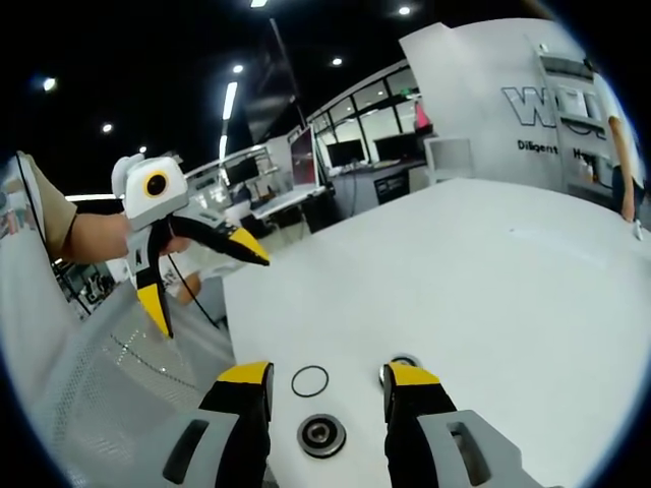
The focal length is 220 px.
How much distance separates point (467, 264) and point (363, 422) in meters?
0.301

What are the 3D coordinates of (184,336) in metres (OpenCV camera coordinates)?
(-0.215, 0.116, 0.258)

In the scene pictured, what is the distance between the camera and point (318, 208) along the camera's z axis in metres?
2.620

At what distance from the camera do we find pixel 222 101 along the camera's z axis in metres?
2.350

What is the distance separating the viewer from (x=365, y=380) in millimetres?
199

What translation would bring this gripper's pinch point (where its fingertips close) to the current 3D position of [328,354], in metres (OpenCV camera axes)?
(-0.004, 0.055, 0.121)

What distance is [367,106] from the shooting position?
312.5 cm

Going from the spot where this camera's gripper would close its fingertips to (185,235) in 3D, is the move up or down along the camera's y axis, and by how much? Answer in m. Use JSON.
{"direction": "up", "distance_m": 0.089}

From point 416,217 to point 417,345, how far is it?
446 mm

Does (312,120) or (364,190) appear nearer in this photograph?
(364,190)

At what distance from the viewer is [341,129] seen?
3867 millimetres

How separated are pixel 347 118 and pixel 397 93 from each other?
1.266 meters

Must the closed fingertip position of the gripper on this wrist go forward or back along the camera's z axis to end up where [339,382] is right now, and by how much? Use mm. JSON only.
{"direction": "forward", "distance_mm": 80}

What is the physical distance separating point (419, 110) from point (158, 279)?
8.566 feet

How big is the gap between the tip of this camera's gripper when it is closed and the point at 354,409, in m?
0.099

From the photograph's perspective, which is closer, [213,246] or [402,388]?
[402,388]

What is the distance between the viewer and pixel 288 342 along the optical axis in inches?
11.13

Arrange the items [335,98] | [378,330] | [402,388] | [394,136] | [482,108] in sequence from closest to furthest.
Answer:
[402,388], [378,330], [482,108], [394,136], [335,98]

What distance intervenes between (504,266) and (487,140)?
7.078ft

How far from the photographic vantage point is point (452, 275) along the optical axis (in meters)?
0.309

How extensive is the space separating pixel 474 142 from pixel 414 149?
2.915 ft

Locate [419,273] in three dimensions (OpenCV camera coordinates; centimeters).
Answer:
(15.5, 2.6, 34.1)

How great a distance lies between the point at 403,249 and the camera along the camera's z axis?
43.2 centimetres

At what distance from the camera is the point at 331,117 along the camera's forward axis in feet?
12.678

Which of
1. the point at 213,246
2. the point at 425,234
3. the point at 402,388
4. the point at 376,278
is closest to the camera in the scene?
the point at 402,388

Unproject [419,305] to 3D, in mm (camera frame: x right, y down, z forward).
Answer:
(128, 65, 276)
